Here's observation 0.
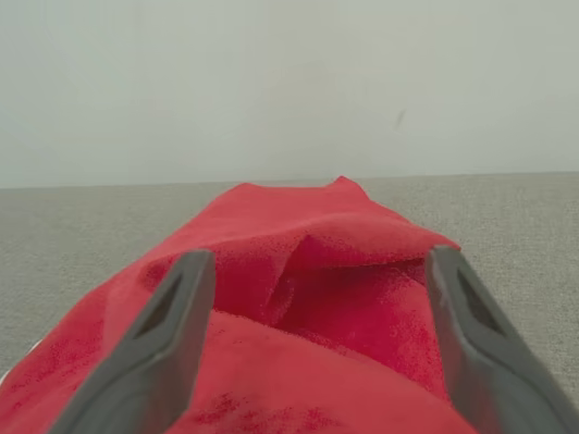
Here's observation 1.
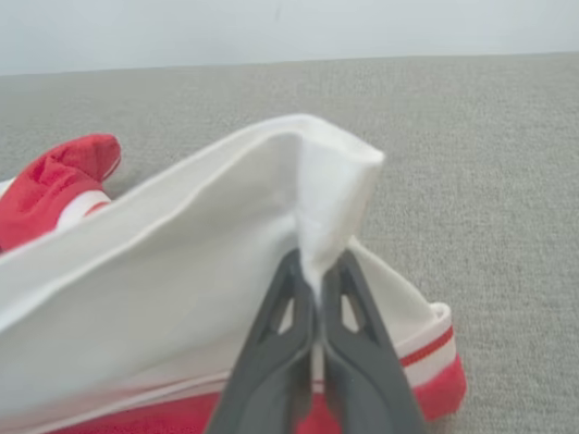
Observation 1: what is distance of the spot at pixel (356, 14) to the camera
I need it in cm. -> 59.2
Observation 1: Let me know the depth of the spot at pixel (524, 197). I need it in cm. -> 25.3
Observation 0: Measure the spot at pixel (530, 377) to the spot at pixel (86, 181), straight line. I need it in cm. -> 71.7
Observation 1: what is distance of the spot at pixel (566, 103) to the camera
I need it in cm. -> 32.8
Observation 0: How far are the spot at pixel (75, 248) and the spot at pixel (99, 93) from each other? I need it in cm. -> 33.2
